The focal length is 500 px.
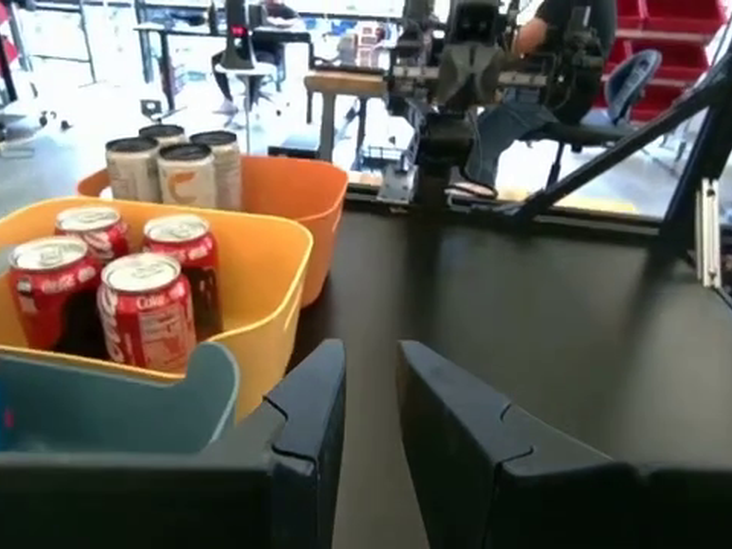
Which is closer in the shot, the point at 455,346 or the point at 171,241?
the point at 171,241

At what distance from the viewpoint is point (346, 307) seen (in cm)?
54.6

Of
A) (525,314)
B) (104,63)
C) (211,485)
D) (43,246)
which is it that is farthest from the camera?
(104,63)

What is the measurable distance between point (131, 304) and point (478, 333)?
340mm

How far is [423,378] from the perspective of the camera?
8.4 centimetres

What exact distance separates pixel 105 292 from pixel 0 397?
0.091 m

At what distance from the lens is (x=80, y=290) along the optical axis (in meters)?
0.357

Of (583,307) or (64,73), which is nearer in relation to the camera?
(583,307)

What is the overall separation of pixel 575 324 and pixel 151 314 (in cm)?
43.2

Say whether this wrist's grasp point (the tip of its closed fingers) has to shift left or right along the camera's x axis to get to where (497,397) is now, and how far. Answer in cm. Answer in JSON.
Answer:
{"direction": "right", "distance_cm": 1.9}

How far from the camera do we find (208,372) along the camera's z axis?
0.305 m

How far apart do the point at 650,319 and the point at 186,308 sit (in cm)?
49.4

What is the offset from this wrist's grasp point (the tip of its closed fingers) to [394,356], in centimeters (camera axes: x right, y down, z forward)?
(2.5, 5.8, 36.9)

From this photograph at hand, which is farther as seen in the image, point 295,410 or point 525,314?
point 525,314

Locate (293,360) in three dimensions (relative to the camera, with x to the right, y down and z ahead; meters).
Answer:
(-0.069, 0.081, 0.462)

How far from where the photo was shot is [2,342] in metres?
0.399

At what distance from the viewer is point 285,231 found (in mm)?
451

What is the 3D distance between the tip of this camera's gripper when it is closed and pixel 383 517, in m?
0.264

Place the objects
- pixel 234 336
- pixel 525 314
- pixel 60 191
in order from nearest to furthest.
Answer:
1. pixel 234 336
2. pixel 525 314
3. pixel 60 191

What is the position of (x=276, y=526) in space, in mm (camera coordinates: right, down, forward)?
(-7, 19, 36)

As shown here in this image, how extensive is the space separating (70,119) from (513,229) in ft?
15.090

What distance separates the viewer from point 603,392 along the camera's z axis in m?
0.458

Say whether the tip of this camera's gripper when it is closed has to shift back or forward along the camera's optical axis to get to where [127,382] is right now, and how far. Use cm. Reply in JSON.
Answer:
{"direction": "forward", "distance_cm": 21.1}

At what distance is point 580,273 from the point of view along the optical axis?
64.9 centimetres

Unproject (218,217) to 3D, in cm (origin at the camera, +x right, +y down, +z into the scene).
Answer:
(-14.0, -5.4, 46.0)

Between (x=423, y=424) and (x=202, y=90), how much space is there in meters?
4.462

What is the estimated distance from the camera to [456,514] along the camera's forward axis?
0.071 metres
